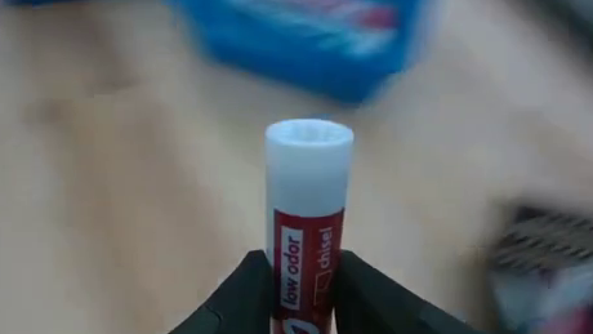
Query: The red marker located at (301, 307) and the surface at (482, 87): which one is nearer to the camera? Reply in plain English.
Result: Depth-wise, of the red marker located at (301, 307) and the surface at (482, 87), the nearer is the red marker located at (301, 307).
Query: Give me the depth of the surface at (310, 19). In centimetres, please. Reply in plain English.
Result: The camera sees the surface at (310, 19) at a depth of 29.1 centimetres.
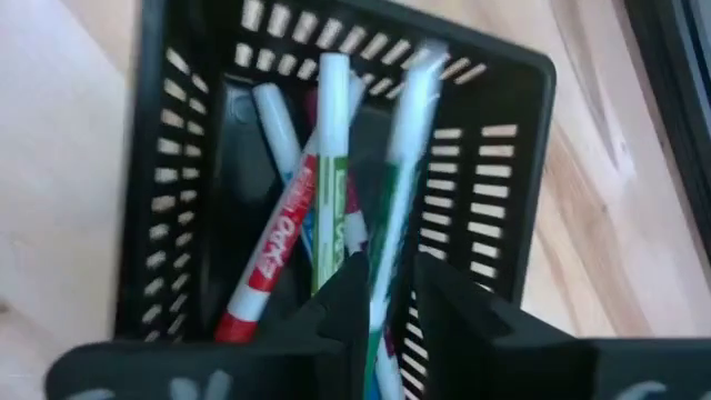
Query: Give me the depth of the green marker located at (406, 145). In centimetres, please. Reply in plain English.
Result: The camera sees the green marker located at (406, 145) at a depth of 11.7 centimetres.
